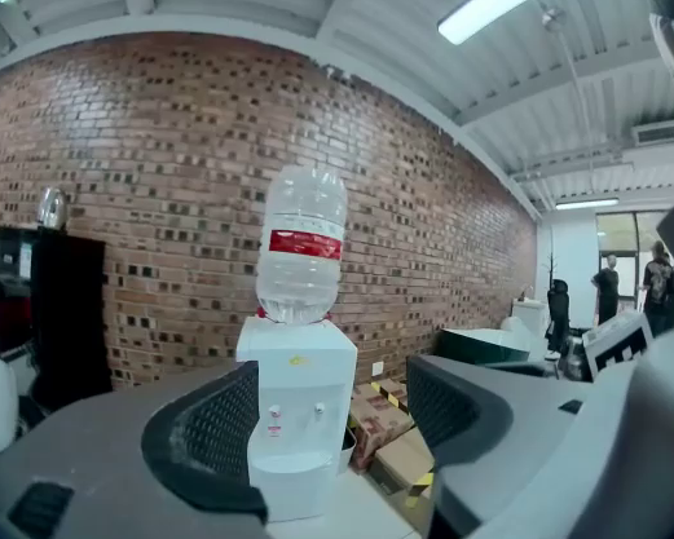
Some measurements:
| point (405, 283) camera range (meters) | 1.32 |
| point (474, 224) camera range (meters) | 1.74 |
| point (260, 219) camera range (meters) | 0.89 |
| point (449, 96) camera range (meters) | 1.45 |
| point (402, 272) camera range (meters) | 1.30 |
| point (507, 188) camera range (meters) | 2.28 |
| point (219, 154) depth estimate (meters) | 0.77 |
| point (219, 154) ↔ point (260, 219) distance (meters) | 0.39 |
